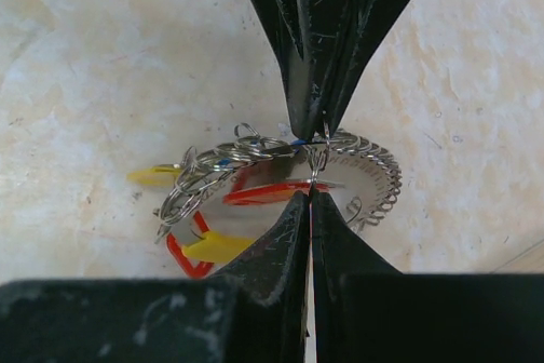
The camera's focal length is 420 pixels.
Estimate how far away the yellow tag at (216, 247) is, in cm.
18.7
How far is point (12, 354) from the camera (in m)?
0.03
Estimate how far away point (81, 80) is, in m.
0.21
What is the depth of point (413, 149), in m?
0.30
